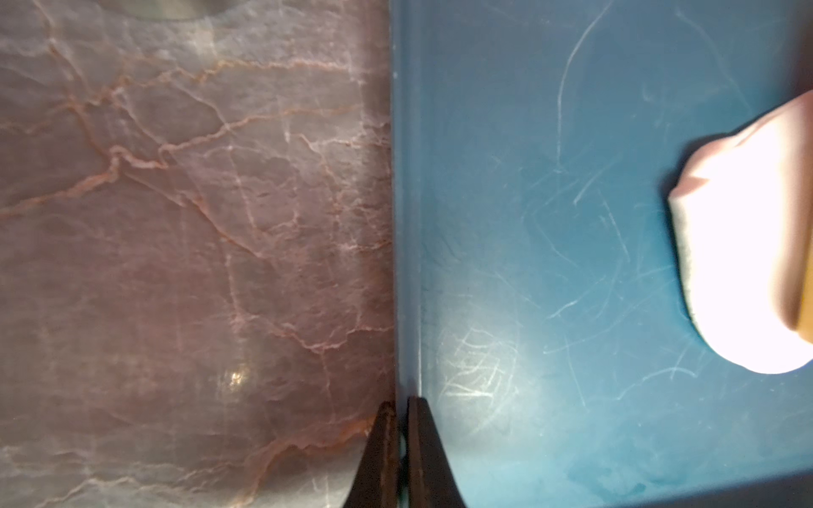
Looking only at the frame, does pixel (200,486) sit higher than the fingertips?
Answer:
no
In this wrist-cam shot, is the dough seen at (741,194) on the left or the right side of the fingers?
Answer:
right
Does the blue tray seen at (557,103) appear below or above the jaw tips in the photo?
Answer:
above
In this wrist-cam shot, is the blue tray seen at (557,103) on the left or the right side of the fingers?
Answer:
right
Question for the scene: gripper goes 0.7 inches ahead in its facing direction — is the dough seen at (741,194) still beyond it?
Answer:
yes
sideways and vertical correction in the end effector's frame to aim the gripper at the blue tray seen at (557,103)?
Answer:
right by 50 millimeters and up by 87 millimeters
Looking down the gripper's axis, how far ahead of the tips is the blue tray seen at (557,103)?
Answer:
40 millimeters
